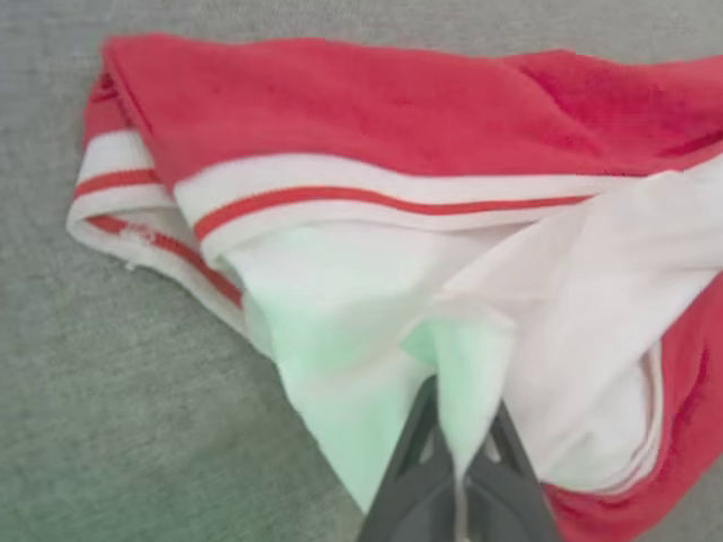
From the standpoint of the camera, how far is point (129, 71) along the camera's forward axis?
166mm

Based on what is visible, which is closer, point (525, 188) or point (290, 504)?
point (290, 504)

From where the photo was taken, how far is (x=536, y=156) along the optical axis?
19.9 cm

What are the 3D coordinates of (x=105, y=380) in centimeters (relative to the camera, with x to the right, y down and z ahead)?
(-5.8, 2.6, 13.8)

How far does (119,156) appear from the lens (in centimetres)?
15.9

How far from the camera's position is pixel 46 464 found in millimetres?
129

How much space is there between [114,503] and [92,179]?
81 mm

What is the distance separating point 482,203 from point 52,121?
12.4 centimetres

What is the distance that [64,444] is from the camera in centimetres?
13.1

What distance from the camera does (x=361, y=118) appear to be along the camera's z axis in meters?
0.178

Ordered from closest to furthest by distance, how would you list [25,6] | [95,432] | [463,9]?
[95,432]
[25,6]
[463,9]

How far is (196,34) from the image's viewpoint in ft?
0.626

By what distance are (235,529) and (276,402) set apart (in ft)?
0.101

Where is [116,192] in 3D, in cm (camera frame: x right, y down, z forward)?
(-6.2, -2.0, 15.5)

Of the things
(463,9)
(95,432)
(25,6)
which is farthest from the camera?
(463,9)

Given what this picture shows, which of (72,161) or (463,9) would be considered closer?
(72,161)

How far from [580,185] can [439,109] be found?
2.37 inches

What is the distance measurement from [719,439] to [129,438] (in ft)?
0.646

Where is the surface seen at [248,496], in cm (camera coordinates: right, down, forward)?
(-2.7, 5.4, 13.5)

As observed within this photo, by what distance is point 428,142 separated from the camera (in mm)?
183

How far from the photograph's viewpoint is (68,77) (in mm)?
172

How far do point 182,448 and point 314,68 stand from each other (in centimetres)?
11.5
